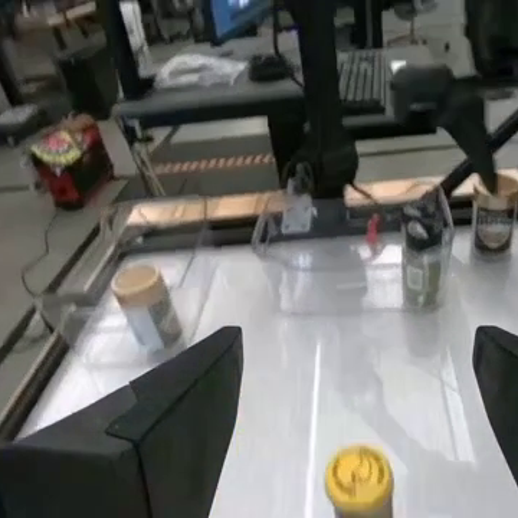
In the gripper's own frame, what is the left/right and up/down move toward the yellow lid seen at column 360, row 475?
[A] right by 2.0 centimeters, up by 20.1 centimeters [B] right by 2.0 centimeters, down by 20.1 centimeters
B
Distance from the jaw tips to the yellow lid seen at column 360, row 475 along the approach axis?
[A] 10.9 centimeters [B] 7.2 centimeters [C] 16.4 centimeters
C
